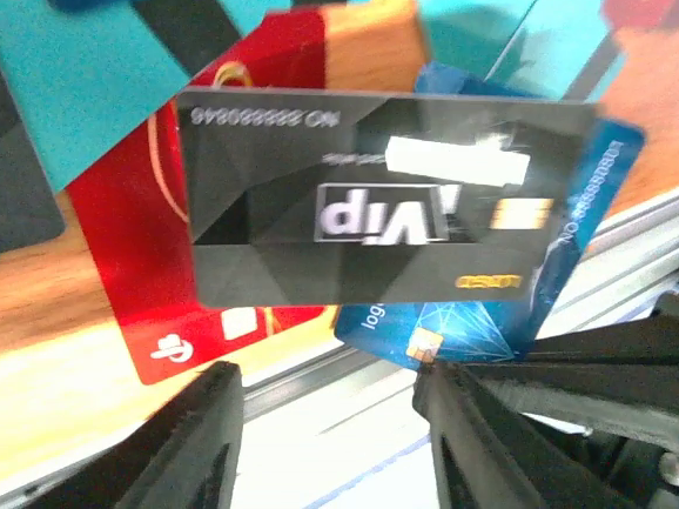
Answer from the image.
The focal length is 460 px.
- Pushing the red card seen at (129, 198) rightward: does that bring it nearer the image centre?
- yes
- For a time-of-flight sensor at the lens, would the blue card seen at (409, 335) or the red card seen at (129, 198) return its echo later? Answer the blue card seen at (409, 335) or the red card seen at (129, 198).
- the blue card
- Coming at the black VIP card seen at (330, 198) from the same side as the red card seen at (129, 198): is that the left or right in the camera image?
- left
